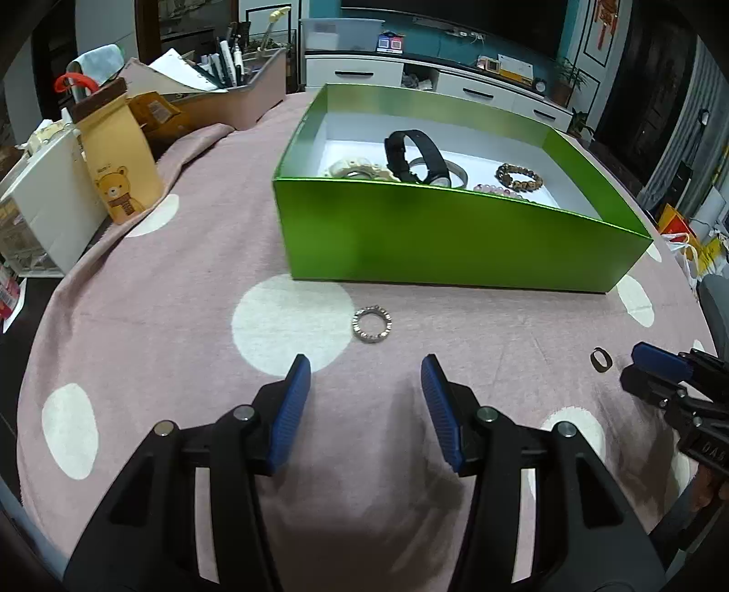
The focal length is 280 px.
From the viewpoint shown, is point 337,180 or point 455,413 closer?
point 455,413

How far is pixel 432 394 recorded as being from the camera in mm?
100

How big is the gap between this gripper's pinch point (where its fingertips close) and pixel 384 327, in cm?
3.3

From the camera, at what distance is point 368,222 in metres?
0.135

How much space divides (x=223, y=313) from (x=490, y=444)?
0.153 meters

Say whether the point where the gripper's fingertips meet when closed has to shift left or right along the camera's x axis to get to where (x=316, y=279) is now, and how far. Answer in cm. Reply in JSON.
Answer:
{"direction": "left", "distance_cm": 3.0}

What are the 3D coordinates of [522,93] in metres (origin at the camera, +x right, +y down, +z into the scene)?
(1.125, -1.396, 1.392)

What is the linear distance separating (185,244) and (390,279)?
159 mm

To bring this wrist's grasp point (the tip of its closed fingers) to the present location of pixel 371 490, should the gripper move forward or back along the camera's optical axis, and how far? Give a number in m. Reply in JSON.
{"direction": "back", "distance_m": 0.025}

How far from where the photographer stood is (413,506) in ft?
0.331

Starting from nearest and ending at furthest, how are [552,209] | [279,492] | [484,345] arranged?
[279,492], [552,209], [484,345]

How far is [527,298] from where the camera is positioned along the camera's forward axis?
0.587ft

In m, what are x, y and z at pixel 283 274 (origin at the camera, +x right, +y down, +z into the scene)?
(-0.052, -0.009, 0.175)

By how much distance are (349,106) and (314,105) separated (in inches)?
3.24

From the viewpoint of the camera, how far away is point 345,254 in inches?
6.06

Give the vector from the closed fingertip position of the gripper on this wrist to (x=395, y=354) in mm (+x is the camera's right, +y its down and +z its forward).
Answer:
(17, 1, 18)

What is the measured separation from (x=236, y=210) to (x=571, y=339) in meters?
0.281

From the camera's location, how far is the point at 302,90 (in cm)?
145.6

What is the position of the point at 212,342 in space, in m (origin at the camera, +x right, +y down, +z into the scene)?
(-0.088, 0.031, 0.143)

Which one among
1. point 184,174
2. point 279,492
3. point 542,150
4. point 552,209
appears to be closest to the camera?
point 279,492

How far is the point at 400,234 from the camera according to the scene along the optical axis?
0.464ft

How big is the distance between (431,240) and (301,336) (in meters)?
0.088

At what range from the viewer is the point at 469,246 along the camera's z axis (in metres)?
0.148

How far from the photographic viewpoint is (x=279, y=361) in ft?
0.463

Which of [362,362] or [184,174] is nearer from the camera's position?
[362,362]

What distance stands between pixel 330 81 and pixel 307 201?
1784 mm

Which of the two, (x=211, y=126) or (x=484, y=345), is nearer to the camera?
(x=484, y=345)
